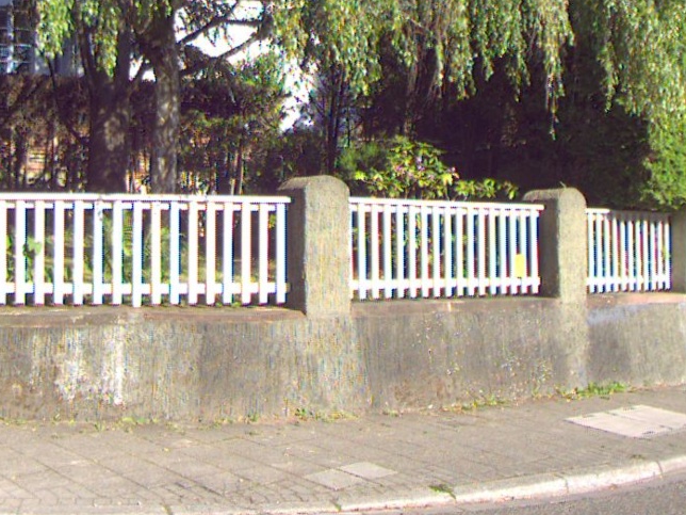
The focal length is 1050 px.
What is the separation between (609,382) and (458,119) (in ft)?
16.8

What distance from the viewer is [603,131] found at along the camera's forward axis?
36.2ft

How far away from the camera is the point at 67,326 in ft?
24.3

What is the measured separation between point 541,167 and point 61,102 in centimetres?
1139

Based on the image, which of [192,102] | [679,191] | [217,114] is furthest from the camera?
[192,102]

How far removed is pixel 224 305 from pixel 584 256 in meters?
4.58

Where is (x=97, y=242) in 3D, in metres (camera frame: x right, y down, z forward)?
(-2.05, -0.12, 8.55)

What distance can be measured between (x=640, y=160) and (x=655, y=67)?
7.79 ft

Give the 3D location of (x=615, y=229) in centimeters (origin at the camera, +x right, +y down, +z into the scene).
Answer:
(276, -29, 1132)

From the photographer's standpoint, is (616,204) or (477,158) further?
(477,158)

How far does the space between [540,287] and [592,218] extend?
4.72 ft

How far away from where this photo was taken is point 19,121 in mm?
19830

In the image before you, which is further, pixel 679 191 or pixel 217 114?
pixel 217 114

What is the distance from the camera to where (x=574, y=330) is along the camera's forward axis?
10281mm

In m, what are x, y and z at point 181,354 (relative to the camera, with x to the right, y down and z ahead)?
(-1.21, 0.69, 7.74)

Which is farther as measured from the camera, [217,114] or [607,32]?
[217,114]

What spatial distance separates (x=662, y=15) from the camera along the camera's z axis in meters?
9.04

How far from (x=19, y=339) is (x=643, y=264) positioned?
276 inches

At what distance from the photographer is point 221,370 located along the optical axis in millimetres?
7836

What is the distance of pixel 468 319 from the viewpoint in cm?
930

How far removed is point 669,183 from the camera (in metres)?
10.9

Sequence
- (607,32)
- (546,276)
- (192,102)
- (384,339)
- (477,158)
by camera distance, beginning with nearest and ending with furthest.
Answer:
1. (384,339)
2. (607,32)
3. (546,276)
4. (477,158)
5. (192,102)

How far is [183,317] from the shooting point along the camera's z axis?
7.76 metres
